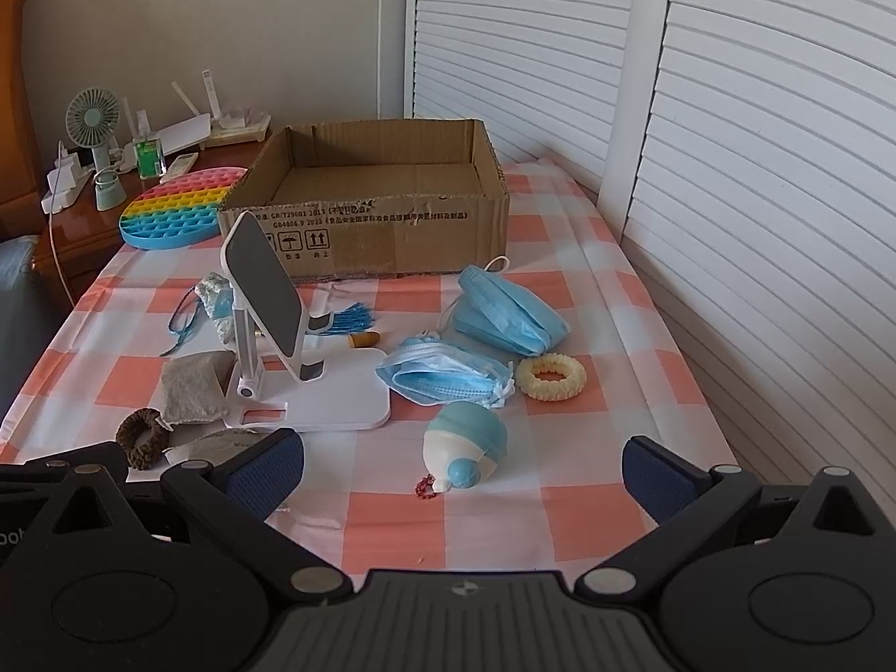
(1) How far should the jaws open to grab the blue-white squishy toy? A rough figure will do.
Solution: 46 millimetres
